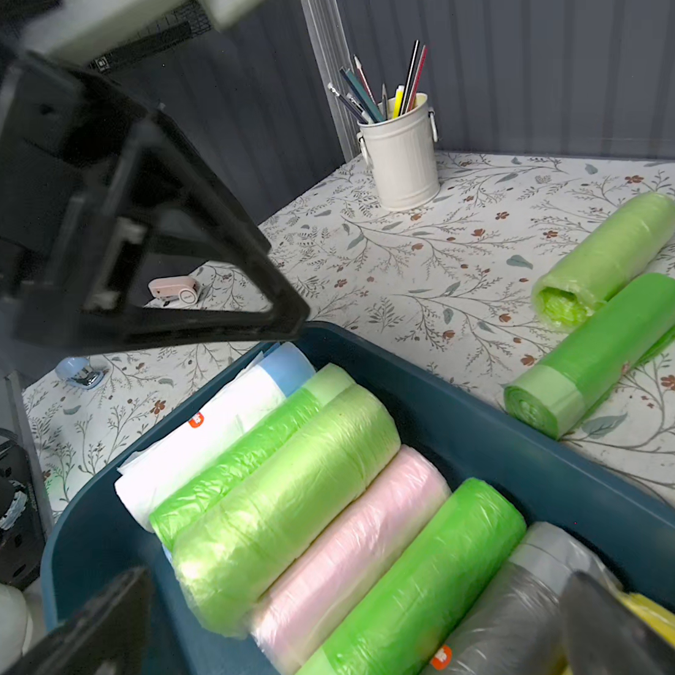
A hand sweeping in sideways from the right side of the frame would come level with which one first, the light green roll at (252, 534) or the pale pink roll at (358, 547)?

The pale pink roll

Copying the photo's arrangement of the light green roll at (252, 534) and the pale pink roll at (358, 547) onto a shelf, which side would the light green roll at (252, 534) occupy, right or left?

Left

